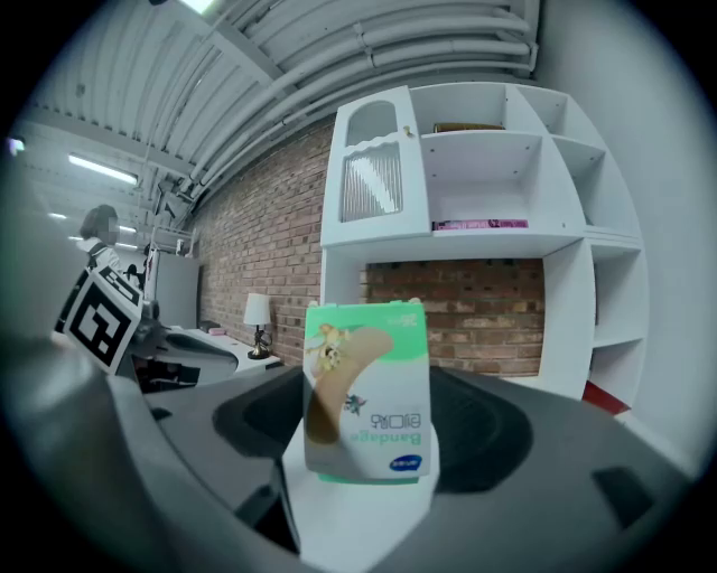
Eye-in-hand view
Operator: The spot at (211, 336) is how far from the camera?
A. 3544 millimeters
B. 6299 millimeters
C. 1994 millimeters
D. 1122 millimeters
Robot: D. 1122 millimeters
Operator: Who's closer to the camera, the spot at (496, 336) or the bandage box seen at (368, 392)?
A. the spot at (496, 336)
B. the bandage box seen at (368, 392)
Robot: B. the bandage box seen at (368, 392)
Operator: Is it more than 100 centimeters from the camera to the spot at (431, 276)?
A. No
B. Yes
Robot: A. No
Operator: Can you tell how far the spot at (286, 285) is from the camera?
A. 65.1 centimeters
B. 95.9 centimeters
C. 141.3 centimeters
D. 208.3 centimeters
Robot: B. 95.9 centimeters
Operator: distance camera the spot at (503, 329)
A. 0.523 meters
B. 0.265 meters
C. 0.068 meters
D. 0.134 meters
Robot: A. 0.523 meters
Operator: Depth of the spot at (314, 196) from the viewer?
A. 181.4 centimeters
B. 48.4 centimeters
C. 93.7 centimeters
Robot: C. 93.7 centimeters
